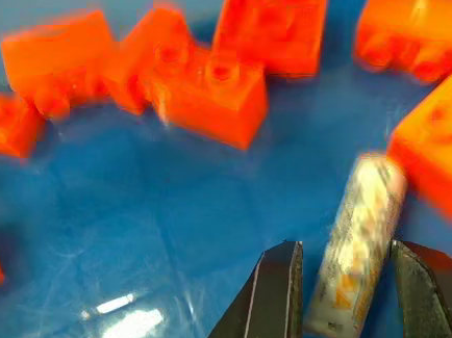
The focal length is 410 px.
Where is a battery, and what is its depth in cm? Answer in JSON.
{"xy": [373, 199], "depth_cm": 10.7}
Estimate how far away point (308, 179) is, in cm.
12.5
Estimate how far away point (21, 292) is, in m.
0.113
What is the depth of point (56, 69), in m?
0.127
